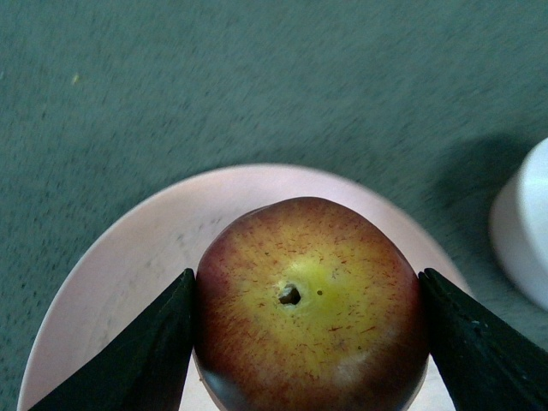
Estimate the distance from the camera to the plate @ column 129, row 266.
=> About 18.9 centimeters from the camera.
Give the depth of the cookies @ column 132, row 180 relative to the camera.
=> I can't see the cookies here.
Depth check: which is nearer the camera, the apple @ column 310, row 303 or the surface at column 285, row 137?
=> The apple @ column 310, row 303 is closest.
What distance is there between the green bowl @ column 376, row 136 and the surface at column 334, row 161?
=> I can't find the green bowl in this picture.
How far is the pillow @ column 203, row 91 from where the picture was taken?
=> This photo doesn't show any pillow.
